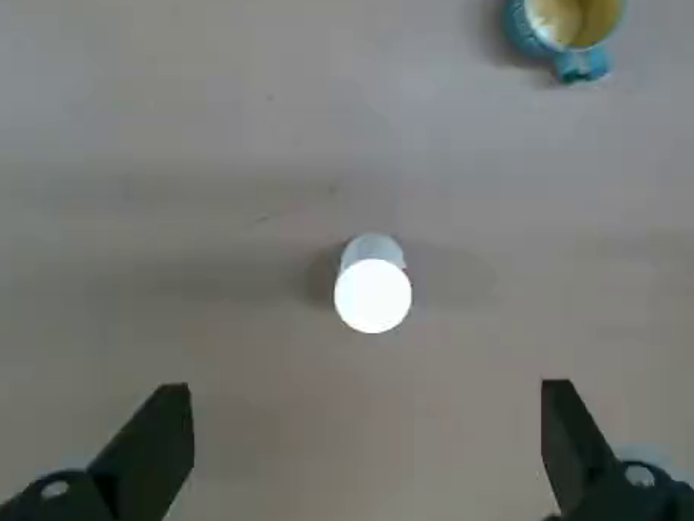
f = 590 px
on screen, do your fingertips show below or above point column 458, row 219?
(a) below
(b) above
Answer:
a
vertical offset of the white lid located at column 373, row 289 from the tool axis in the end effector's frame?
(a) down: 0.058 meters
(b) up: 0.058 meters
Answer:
a
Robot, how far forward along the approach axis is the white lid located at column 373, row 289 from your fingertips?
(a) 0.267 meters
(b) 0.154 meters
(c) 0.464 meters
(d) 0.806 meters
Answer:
a
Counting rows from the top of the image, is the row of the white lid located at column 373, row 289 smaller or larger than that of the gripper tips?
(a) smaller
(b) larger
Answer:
a
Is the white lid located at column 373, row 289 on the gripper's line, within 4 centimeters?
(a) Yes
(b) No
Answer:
b
